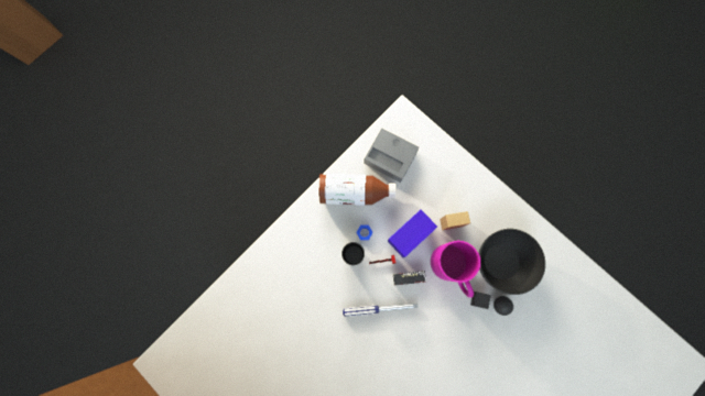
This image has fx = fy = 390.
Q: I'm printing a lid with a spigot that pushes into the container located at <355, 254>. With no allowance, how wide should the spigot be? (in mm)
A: 44
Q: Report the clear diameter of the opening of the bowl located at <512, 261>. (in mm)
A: 127
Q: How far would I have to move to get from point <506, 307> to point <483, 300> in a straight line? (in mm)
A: 45
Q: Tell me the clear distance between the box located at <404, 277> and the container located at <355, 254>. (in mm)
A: 71
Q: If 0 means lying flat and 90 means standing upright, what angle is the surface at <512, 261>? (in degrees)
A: 1
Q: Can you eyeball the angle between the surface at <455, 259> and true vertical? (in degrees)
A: 90
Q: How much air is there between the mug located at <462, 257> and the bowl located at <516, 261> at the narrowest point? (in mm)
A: 8
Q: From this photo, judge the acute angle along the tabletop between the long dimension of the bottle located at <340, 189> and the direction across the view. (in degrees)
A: 2
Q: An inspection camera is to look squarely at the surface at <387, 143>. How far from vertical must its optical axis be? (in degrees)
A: 1
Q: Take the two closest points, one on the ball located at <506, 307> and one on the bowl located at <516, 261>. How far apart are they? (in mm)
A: 15
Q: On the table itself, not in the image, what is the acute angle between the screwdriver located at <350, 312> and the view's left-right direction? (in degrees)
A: 6
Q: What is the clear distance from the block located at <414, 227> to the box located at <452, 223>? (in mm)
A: 19
